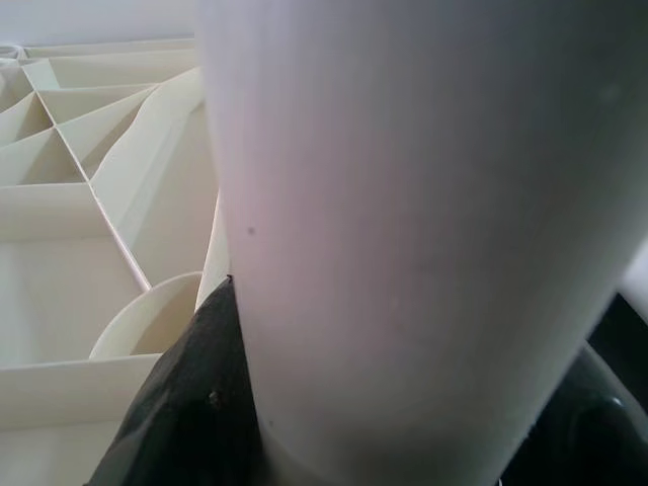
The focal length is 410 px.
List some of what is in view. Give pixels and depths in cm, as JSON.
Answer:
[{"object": "leg", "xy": [424, 234], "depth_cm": 4.7}]

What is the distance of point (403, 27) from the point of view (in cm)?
4.0

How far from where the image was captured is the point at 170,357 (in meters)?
0.063

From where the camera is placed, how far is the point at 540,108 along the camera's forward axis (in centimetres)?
4.1

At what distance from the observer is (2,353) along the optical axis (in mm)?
168

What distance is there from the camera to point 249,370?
2.40 inches

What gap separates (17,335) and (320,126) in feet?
0.635

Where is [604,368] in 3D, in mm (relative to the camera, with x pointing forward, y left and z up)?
(66, -46, -21)

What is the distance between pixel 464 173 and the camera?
0.144ft

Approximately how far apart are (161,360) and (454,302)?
1.80 inches

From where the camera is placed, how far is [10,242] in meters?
0.218

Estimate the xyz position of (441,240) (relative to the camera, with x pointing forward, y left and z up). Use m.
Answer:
(0.048, -0.014, 0.000)

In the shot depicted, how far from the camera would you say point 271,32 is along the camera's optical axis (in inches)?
1.65

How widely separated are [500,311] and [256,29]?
0.044 metres
